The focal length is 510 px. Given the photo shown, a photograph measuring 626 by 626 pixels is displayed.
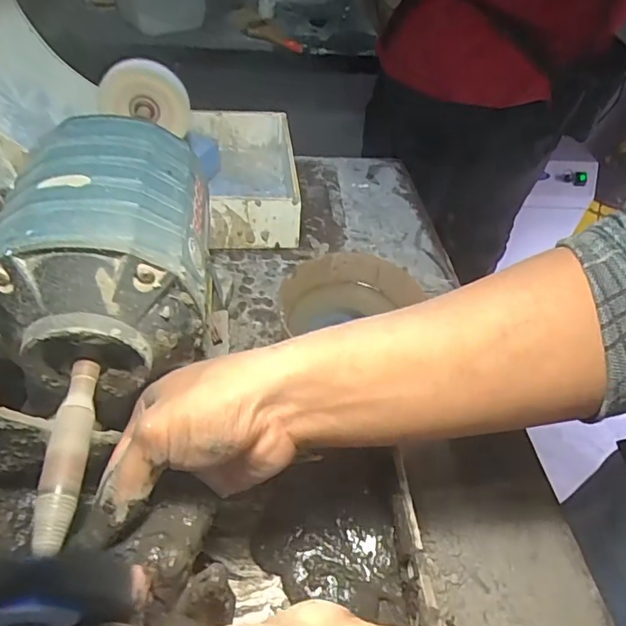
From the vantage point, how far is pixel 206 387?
258mm

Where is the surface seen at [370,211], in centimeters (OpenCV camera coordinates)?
(7.2, -12.7, 63.4)

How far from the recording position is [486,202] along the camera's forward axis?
3.407 feet

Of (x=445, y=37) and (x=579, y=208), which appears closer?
(x=445, y=37)

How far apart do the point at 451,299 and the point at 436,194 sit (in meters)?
0.779

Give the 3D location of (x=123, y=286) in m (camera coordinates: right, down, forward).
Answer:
(-0.107, -0.015, 0.286)

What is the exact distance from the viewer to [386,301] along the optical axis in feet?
1.472

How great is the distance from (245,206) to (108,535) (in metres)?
0.353

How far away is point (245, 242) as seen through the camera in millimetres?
559

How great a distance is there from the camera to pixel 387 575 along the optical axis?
0.332 m

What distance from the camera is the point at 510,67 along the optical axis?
0.738m

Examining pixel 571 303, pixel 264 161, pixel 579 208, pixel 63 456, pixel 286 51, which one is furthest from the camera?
pixel 579 208

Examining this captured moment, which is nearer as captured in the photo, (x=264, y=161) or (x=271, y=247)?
(x=271, y=247)

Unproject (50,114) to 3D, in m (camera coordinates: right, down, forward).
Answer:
(-0.314, -0.237, 0.606)

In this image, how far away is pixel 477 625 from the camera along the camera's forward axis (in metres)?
0.336

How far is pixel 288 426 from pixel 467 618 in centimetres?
19.6

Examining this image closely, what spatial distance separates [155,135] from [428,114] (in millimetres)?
593

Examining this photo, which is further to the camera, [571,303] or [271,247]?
[271,247]

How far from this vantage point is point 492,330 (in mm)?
280

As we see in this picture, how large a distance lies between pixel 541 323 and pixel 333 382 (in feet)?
0.394

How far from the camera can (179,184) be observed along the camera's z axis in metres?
0.350

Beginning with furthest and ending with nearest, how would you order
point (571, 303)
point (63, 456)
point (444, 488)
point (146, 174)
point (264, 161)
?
point (264, 161)
point (444, 488)
point (146, 174)
point (571, 303)
point (63, 456)

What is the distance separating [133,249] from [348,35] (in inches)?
39.51
